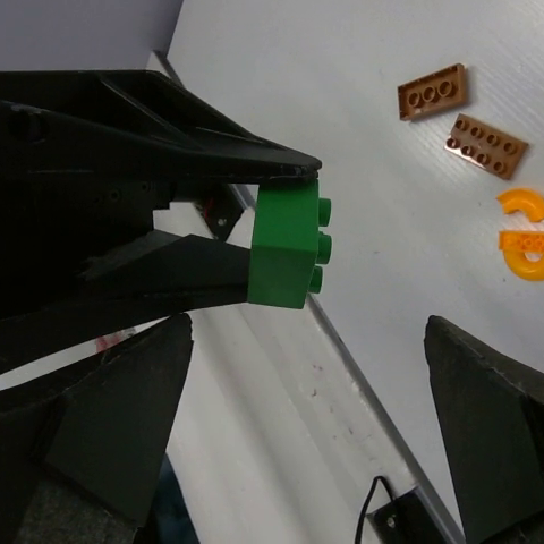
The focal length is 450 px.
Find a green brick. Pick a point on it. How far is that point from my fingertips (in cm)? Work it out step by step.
Where the fingertips would meet: at (306, 325), depth ≈ 14.9 cm
Green brick: at (289, 246), depth ≈ 12.7 cm
Ahead = object depth - fingertip depth = 12.7 - 14.9 = -2.2 cm
Right of the fingertips ≈ -0.4 cm
Down from the fingertips ≈ -2.5 cm
Straight-line distance = √(ahead² + right² + down²) = √((-2.2)² + (-0.4)² + (-2.5)²) = 3.4 cm
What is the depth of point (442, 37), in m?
0.387
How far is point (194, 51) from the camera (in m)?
0.696
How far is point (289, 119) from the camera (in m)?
0.544
